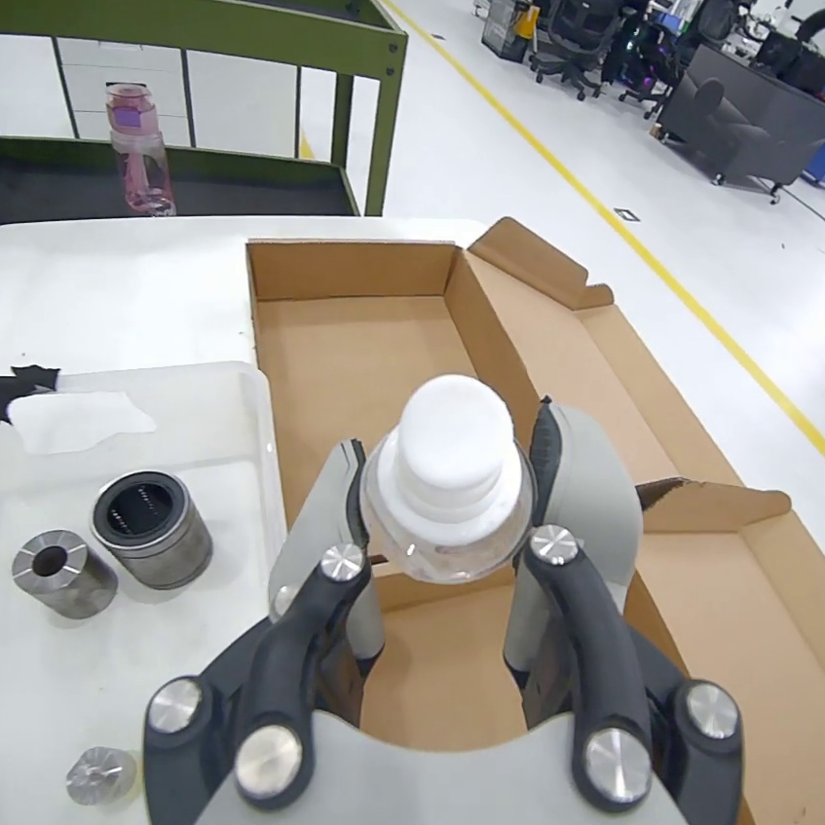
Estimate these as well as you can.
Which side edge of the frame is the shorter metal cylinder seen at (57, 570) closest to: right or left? left
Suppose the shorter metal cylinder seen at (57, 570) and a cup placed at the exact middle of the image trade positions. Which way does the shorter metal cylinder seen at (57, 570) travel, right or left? right
